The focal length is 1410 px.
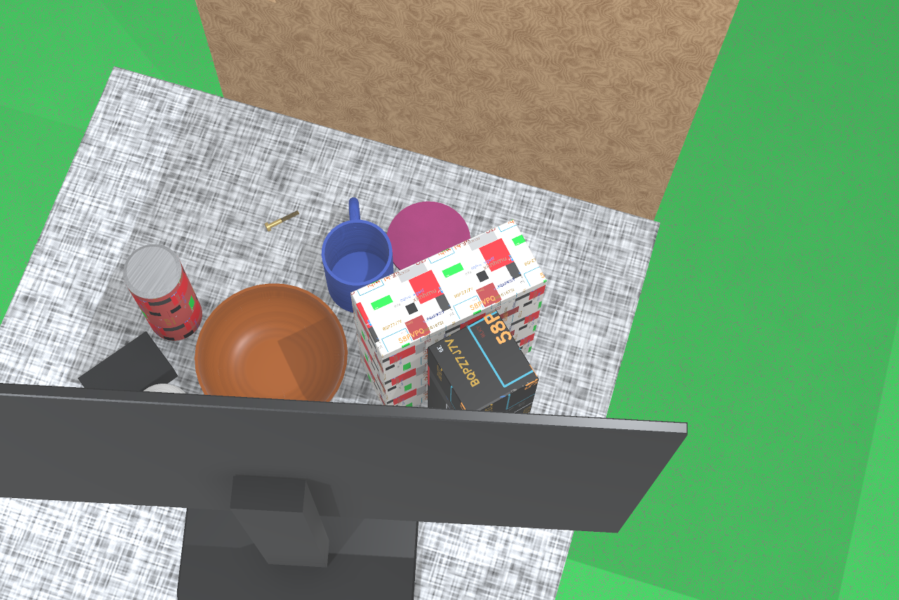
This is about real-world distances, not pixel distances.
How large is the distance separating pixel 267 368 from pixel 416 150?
2.072 feet

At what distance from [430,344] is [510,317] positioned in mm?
84

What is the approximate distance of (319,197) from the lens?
1456 mm

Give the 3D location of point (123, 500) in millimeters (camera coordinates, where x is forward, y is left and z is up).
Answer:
(1203, 278, -171)

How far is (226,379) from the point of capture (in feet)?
4.526

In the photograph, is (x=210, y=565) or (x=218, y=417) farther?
(x=210, y=565)

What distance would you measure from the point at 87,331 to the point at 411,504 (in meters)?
0.437

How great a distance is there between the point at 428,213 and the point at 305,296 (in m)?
0.161

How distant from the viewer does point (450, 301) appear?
3.938 ft

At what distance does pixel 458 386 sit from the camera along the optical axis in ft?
3.879

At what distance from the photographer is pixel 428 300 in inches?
47.27

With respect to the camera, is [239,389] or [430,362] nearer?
[430,362]

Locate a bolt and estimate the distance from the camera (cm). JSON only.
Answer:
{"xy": [280, 220], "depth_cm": 143.9}

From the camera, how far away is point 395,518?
121.3 centimetres

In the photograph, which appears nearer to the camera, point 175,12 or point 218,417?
point 218,417

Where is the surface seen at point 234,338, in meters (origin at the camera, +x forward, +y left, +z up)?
(1.393, 0.211, -0.038)

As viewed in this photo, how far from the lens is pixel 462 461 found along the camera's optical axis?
993 millimetres

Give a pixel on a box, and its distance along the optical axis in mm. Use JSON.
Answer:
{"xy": [480, 369], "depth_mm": 1188}

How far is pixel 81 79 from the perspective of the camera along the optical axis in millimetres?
2287
